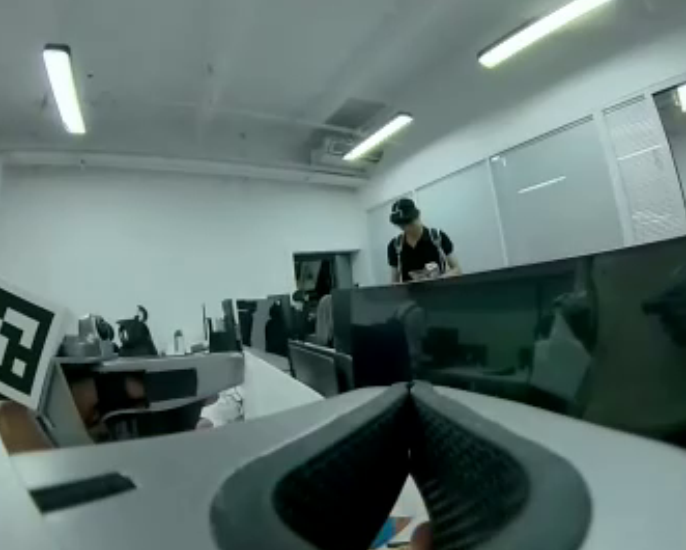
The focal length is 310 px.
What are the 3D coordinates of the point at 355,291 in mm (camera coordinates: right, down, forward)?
(25, 35, 655)

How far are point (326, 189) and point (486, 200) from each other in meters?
2.628

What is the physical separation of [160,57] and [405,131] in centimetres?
290.9

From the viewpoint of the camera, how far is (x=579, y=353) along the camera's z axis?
0.900ft

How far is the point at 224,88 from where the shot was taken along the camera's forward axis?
3051mm

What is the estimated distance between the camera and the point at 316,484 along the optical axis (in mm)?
72

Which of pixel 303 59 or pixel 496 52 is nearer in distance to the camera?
pixel 496 52

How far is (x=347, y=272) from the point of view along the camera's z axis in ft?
16.832

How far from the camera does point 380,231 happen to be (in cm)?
456.9

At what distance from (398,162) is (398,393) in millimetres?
4216

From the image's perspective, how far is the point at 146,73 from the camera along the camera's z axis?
2646 millimetres

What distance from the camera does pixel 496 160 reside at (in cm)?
270.9

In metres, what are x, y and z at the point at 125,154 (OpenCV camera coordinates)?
(-2.701, -1.342, 3.395)

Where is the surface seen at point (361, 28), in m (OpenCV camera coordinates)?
(0.074, -2.242, 2.353)

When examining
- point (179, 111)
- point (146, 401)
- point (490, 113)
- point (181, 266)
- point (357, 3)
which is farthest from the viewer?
point (181, 266)

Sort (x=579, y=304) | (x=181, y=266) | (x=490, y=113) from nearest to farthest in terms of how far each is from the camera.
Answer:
(x=579, y=304) < (x=490, y=113) < (x=181, y=266)

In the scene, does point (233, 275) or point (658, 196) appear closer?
point (658, 196)

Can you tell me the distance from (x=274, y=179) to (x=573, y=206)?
382.0cm

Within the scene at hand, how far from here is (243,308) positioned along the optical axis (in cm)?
142.0

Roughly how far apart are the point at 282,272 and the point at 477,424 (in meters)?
4.462

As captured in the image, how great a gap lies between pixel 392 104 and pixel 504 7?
1902mm

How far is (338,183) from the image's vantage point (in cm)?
474.0

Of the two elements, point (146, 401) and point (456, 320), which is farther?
point (456, 320)
